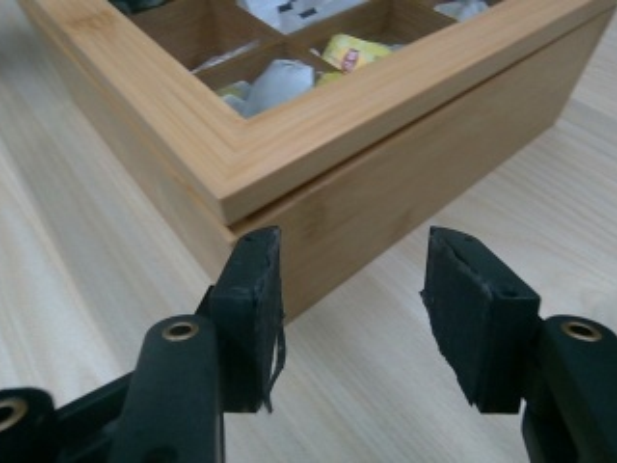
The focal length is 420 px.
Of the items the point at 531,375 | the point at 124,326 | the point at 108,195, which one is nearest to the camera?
the point at 531,375

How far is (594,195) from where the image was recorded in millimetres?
227

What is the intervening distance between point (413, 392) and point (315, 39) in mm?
164

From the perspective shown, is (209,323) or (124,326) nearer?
(209,323)

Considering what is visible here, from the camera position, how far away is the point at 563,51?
19.7cm

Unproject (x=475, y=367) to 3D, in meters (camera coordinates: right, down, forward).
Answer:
(0.030, 0.024, 0.074)

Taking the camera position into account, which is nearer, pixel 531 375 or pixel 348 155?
pixel 531 375

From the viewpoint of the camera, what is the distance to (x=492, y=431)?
15.7 centimetres

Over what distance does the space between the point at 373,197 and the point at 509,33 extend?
0.083 metres

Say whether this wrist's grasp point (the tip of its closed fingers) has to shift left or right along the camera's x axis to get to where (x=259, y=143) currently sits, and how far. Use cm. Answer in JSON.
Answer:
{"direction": "left", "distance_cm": 2.5}

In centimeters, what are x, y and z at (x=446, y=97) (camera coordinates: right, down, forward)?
(5.0, -4.8, 14.9)

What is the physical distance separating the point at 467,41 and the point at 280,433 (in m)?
0.165

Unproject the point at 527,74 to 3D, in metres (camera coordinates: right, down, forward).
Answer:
(0.099, -0.071, 0.185)

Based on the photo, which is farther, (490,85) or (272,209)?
(490,85)

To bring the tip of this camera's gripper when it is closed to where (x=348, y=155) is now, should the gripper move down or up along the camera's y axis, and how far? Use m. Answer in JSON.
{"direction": "up", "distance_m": 0.032}

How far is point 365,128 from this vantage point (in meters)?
0.129

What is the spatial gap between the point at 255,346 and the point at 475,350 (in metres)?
0.039

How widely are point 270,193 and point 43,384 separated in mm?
135

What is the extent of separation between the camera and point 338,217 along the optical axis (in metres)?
0.154

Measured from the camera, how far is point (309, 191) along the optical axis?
132 mm

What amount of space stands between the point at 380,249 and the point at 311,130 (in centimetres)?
9.3

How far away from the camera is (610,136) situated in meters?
0.257

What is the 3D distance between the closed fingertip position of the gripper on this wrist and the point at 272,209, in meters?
0.031

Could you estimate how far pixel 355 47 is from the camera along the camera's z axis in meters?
0.201

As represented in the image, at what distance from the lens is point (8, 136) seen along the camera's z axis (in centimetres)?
27.3

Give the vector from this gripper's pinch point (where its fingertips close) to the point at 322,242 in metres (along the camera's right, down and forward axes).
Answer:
(-0.006, -0.004, 0.046)

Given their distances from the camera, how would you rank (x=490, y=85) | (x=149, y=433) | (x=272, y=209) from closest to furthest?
(x=149, y=433), (x=272, y=209), (x=490, y=85)
